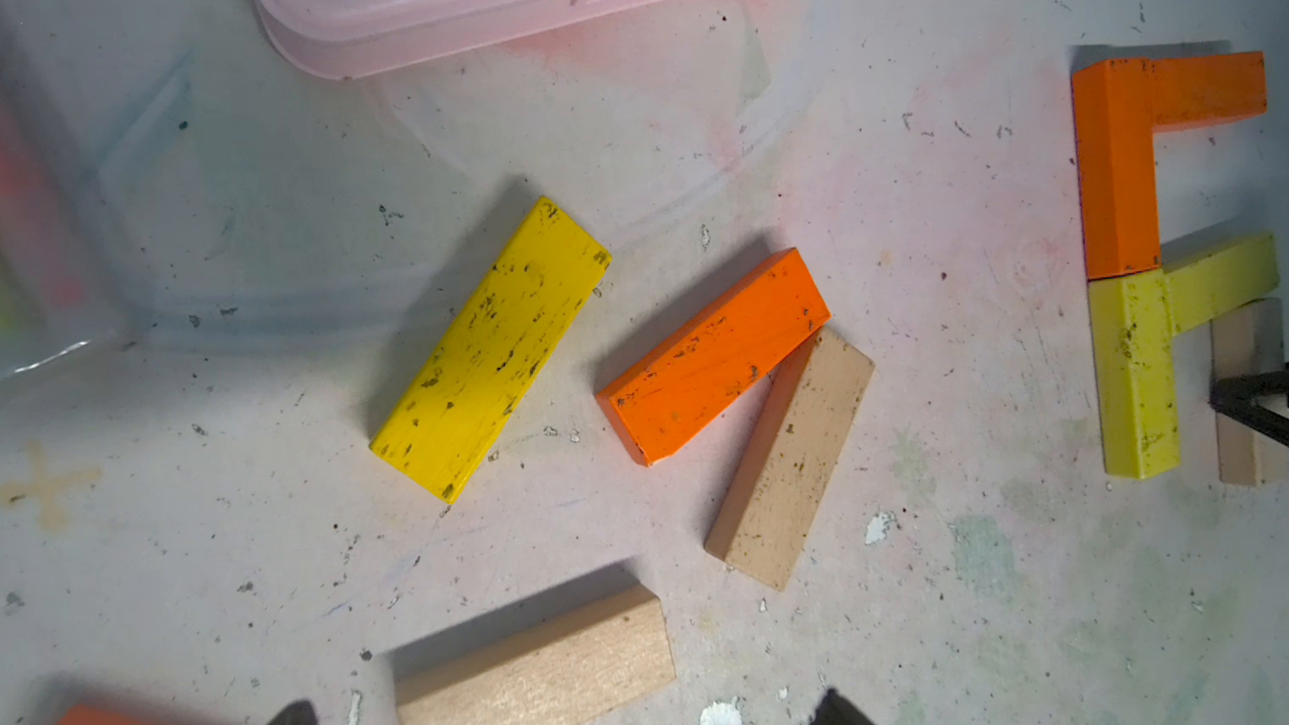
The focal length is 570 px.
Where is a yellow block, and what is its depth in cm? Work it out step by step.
Position in the image: (439, 432)
Edge pixels: (410, 476), (579, 226)
Size in the image = √((579 - 410)² + (476 - 226)²) = 302 px
True size ≈ 8.7 cm
Depth = focal length × true size / size in the image = 570 × 8.7 / 302 = 16.4 cm
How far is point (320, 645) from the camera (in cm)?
17.3
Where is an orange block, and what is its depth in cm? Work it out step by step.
Position in the image: (693, 376)
Edge pixels: (619, 436), (813, 282)
Size in the image = √((813 - 619)² + (436 - 282)²) = 248 px
True size ≈ 9.0 cm
Depth = focal length × true size / size in the image = 570 × 9.0 / 248 = 20.7 cm
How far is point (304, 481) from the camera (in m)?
0.17
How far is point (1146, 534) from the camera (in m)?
0.29
